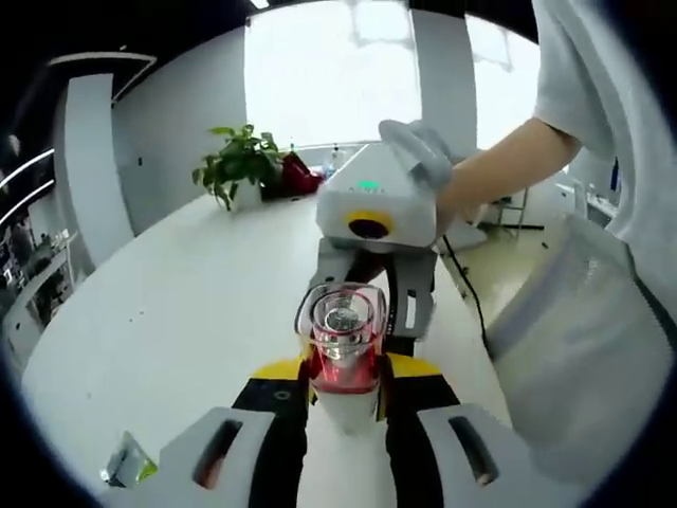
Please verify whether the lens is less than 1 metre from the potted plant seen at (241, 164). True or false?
true
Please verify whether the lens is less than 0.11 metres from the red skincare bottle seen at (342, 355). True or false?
true
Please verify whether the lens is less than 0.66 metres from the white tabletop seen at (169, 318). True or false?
true
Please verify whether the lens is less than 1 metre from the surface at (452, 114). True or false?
false
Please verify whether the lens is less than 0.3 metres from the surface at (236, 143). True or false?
false
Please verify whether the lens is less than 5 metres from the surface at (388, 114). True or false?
true
